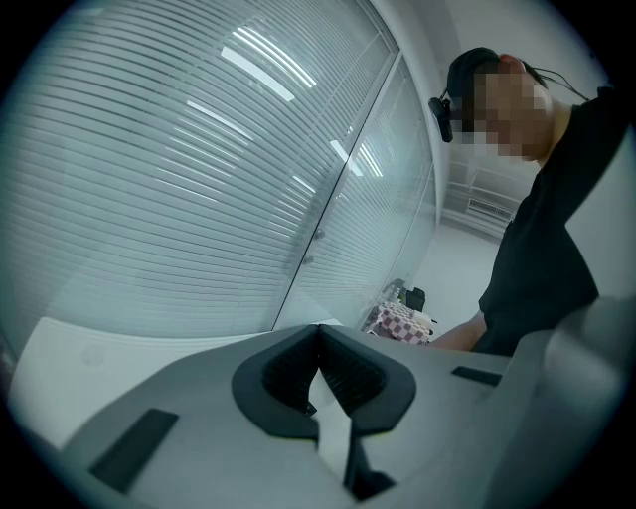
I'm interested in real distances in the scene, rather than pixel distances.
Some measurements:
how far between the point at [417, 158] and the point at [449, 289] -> approx. 377.3 cm
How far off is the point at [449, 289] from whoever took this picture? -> approx. 318.4 cm
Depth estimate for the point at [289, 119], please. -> approx. 33.2 cm
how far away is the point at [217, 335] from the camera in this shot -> approx. 42.5 cm
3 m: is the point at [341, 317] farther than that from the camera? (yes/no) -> no
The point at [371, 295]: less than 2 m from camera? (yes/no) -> yes
